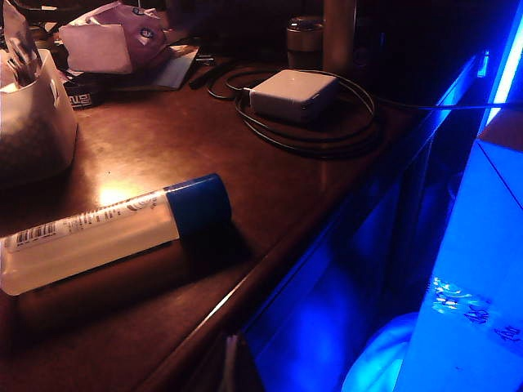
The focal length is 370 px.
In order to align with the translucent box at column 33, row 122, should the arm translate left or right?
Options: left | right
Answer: left
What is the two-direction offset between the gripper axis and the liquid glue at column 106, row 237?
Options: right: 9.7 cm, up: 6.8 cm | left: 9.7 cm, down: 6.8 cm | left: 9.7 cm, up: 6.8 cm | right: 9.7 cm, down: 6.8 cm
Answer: left: 9.7 cm, down: 6.8 cm
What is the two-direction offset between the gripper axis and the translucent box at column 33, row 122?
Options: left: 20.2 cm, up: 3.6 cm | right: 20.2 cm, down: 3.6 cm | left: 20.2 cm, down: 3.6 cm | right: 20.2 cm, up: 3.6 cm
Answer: left: 20.2 cm, down: 3.6 cm
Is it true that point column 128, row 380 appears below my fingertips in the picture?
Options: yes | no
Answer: yes
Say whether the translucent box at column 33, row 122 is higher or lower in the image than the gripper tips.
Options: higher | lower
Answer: higher
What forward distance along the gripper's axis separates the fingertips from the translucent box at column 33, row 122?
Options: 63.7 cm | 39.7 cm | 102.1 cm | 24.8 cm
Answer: 24.8 cm
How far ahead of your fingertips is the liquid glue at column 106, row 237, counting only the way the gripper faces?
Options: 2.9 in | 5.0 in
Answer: 5.0 in
